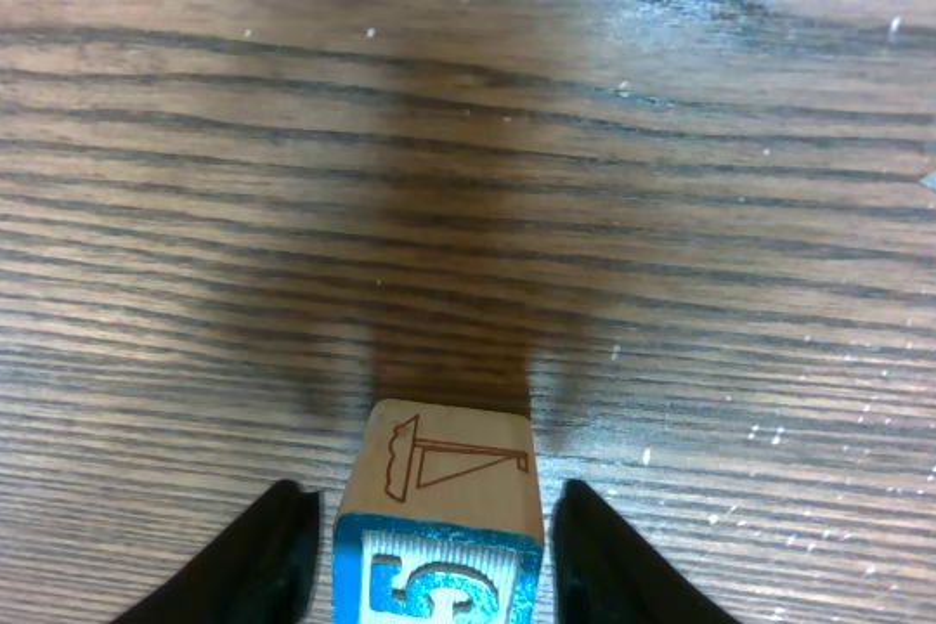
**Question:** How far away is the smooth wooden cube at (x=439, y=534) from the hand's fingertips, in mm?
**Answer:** 18 mm

